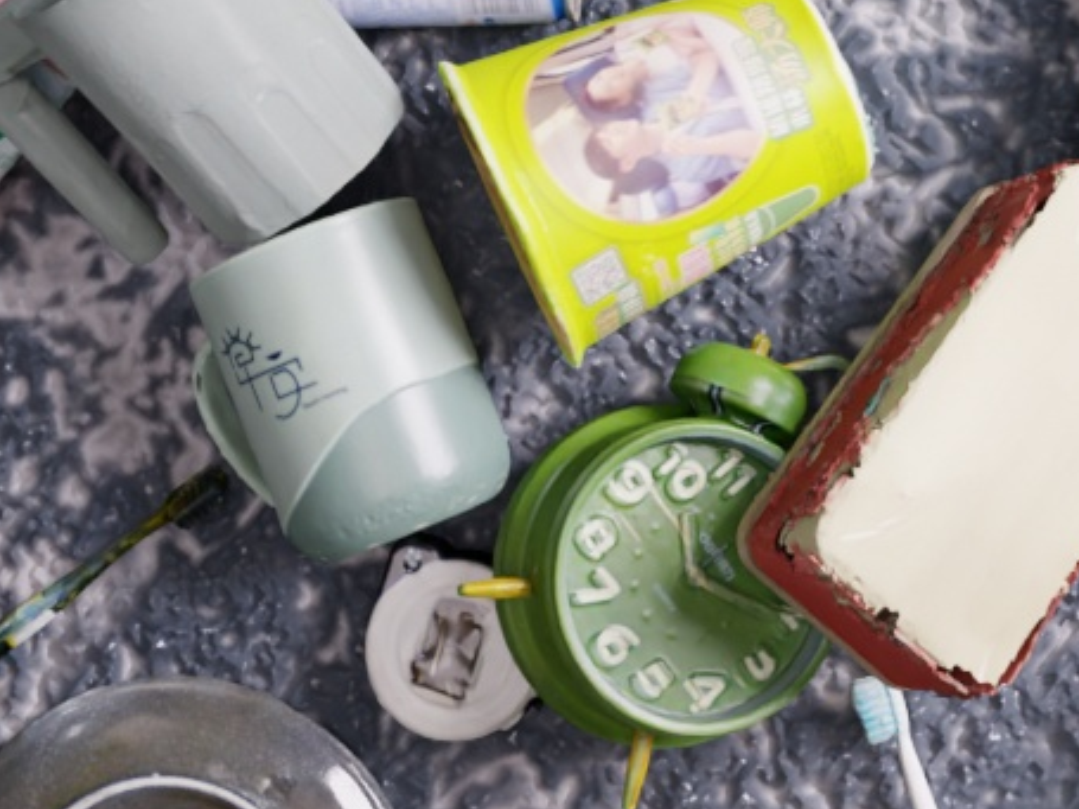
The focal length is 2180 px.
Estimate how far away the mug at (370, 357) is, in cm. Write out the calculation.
Edges: (278, 235), (400, 538)
Physical size ~ 11.3 cm
Size in the image = sqrt((400 - 278)**2 + (538 - 235)**2) = 327 px
Distance from the camera = focal length * physical size / size in the image = 2180 * 11.3 / 327 = 75.3 cm
